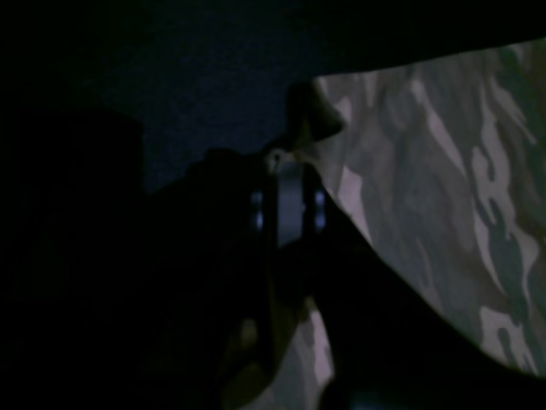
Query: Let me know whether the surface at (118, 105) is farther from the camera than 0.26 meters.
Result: no
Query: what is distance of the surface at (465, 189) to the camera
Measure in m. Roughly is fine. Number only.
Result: 0.15
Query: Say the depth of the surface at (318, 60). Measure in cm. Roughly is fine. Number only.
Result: 15
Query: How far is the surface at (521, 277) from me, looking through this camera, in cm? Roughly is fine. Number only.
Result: 15
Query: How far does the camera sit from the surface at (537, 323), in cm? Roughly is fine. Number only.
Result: 15
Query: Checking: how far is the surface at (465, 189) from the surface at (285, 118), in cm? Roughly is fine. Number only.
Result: 10
